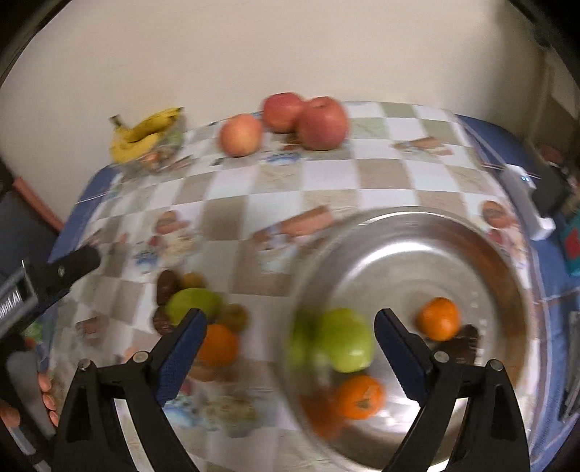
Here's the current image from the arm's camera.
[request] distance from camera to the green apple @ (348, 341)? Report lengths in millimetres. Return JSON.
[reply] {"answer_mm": 143}
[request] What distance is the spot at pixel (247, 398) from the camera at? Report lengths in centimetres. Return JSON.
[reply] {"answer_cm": 16.3}
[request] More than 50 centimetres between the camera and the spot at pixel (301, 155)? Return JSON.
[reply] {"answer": false}
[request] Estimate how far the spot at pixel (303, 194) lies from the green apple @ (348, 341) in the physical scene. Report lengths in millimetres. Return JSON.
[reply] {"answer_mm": 169}
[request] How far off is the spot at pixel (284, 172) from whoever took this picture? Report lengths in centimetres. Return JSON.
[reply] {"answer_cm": 27.9}
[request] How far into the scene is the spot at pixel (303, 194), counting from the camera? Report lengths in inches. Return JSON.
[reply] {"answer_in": 9.9}
